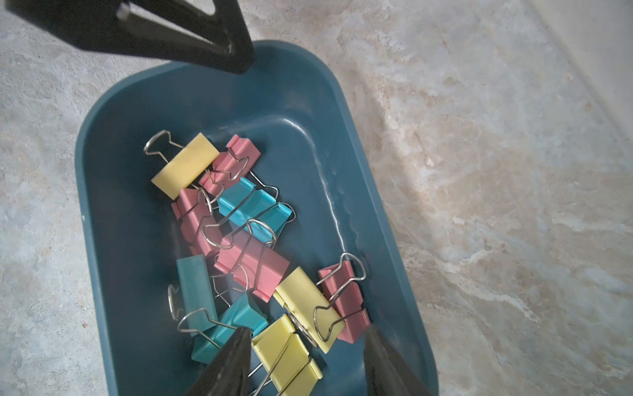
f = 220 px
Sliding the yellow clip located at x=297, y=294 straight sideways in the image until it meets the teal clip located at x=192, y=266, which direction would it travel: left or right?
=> left
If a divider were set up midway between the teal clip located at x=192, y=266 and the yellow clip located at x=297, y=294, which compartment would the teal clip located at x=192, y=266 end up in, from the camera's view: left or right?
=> left
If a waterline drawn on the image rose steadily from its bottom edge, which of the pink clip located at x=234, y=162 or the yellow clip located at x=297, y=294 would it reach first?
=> the yellow clip
